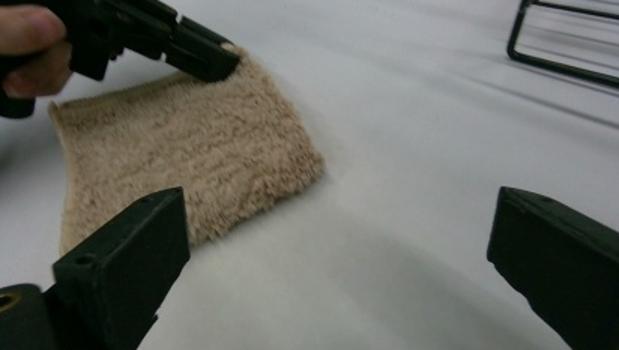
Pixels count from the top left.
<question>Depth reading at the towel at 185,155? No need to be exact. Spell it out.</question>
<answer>one hundred seventy-three millimetres</answer>
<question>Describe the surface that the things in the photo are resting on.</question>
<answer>They are resting on a smooth, plain white or light grey surface.</answer>
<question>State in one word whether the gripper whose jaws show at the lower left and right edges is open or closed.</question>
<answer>Open</answer>
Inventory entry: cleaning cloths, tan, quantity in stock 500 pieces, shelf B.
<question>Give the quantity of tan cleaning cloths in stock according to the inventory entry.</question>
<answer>The inventory entry lists 500 pieces in stock.</answer>
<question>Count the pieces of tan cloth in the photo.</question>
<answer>There is one piece of tan cloth.</answer>
